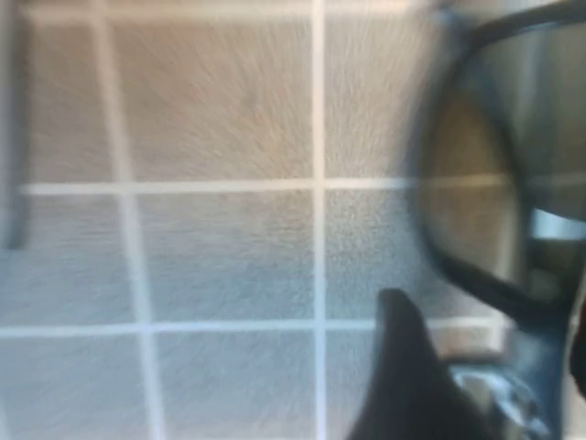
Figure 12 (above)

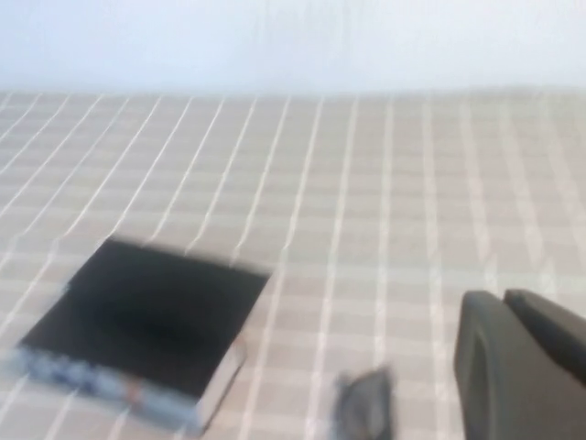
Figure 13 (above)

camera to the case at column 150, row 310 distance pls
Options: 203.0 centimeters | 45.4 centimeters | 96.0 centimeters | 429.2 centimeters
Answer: 45.4 centimeters
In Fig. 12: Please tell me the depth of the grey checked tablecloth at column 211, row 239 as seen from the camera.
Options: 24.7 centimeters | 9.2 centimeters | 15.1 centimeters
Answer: 15.1 centimeters
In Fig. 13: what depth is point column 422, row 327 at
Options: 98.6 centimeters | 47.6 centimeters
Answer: 47.6 centimeters
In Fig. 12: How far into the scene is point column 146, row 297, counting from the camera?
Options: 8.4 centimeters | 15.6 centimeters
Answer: 15.6 centimeters
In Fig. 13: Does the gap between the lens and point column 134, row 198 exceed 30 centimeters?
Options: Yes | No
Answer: Yes
